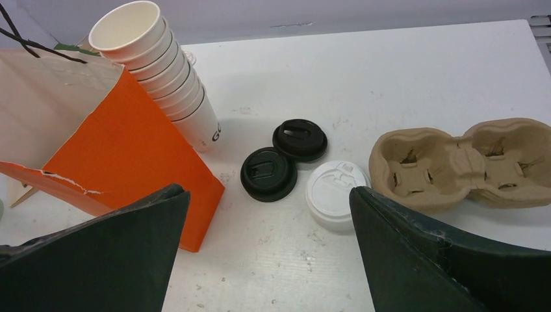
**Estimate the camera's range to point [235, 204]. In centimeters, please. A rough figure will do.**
Maybe 45 centimeters.

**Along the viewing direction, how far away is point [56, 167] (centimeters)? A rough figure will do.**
21 centimeters, roughly.

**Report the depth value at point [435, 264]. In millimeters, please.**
Point [435, 264] sits about 73 millimeters away.

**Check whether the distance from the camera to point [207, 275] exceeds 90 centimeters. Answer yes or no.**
no

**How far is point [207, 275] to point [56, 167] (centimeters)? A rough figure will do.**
My estimate is 26 centimeters.

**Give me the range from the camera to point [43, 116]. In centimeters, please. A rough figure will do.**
It's about 37 centimeters away.

